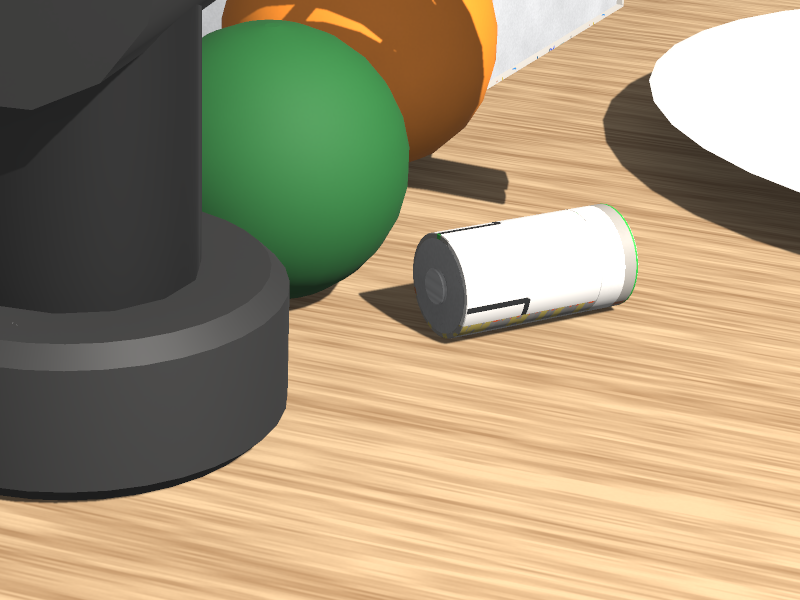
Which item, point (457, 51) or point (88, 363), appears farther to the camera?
point (457, 51)

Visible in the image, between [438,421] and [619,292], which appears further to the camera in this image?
[619,292]

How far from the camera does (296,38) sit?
501mm

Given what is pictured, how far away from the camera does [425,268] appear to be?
1.674 ft

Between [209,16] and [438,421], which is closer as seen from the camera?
[438,421]

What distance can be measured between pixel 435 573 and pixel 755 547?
66 millimetres

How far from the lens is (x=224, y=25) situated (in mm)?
601

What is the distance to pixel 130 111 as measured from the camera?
1.365 feet

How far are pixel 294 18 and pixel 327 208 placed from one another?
10.3 cm

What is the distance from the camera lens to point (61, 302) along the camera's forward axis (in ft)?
1.401

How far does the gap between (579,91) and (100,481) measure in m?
0.320

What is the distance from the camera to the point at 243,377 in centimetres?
43.4

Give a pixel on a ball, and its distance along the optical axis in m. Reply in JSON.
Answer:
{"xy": [301, 147], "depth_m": 0.487}

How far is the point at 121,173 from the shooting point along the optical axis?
1.377ft

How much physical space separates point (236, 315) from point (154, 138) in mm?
40

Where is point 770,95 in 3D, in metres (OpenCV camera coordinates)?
(0.119, -0.065, 0.671)

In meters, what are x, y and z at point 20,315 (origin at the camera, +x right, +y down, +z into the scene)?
(-0.077, 0.003, 0.426)

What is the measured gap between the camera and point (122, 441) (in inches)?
16.57
